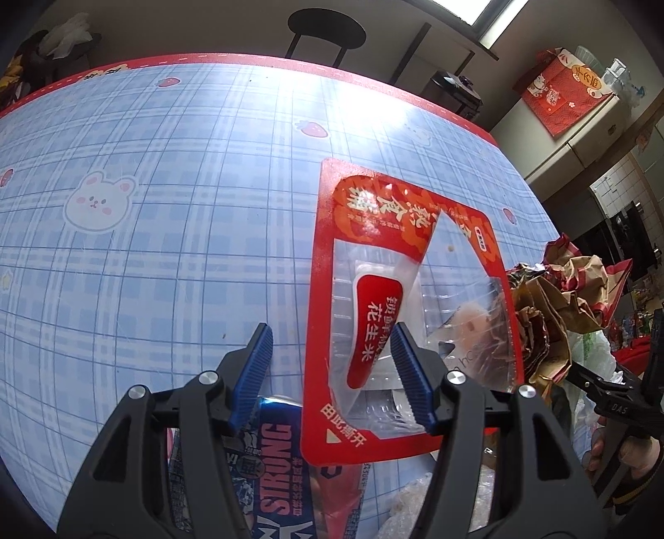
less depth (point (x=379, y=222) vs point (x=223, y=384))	point (x=223, y=384)
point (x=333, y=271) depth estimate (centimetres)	9.8
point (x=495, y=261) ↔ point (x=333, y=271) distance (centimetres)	11.1
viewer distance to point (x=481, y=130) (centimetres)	39.5
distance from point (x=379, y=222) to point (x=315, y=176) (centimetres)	8.7
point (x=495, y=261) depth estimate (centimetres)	13.9
